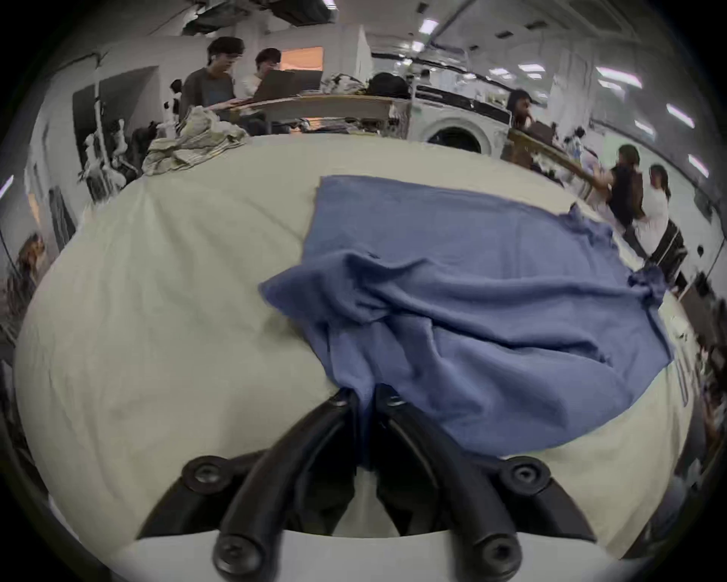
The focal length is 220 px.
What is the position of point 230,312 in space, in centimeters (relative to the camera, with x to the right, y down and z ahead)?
(-8.5, 1.3, 12.0)

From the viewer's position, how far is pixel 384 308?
15.0cm

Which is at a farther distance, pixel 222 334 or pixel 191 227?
pixel 191 227

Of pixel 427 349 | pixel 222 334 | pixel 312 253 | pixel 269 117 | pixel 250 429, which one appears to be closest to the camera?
pixel 250 429

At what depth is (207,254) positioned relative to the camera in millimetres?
155

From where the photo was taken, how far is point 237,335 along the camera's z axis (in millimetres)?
111

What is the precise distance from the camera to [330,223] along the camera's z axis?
189mm

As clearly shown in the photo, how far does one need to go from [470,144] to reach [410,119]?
38.9cm

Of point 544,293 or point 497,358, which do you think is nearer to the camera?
point 497,358

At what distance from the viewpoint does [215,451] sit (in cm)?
6.8

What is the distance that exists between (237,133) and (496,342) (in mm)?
812

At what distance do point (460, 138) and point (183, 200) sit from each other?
1.328 m

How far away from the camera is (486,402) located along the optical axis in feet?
0.381

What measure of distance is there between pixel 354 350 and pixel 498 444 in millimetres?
120

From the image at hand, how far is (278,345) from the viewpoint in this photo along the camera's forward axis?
110 millimetres

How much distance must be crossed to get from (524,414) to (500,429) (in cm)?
2.3

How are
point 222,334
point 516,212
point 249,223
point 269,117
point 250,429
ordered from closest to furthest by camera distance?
1. point 250,429
2. point 222,334
3. point 249,223
4. point 516,212
5. point 269,117

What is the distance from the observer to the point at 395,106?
33.52 inches

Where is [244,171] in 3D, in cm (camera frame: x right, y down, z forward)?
(-21.1, -21.2, 30.5)

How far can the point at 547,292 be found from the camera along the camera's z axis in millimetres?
166

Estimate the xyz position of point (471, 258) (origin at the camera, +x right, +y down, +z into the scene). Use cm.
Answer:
(11.5, -3.5, 20.9)

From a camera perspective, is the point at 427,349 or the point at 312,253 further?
the point at 312,253

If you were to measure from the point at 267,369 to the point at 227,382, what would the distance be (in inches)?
0.95
